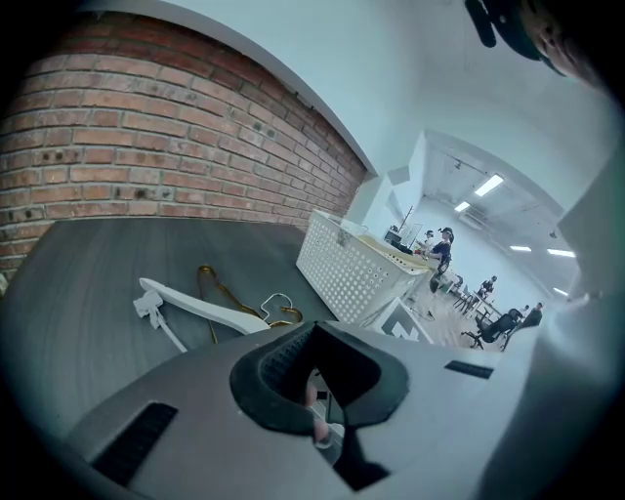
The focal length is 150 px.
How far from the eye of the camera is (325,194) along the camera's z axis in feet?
3.58

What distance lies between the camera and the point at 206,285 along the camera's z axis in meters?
0.29

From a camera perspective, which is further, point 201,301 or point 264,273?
point 264,273

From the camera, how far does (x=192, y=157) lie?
399 mm

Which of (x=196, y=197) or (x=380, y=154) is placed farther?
(x=380, y=154)

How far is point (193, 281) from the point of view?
28.1cm

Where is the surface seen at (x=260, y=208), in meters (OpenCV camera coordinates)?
(-0.283, -0.217, 0.746)

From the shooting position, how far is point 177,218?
46.0cm

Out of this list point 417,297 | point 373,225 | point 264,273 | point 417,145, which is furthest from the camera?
point 417,297

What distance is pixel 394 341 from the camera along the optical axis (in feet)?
0.21

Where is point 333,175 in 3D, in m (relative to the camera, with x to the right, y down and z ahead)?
(0.150, -0.552, 1.028)

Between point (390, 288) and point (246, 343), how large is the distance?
27.9 cm

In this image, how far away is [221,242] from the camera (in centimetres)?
46.4

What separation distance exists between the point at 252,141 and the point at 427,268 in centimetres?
81.7

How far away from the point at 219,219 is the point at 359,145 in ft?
3.12

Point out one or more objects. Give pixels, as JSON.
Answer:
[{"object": "brick wall", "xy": [147, 147]}]

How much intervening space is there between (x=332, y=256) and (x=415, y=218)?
5.55 metres

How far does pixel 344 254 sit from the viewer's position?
0.37 metres
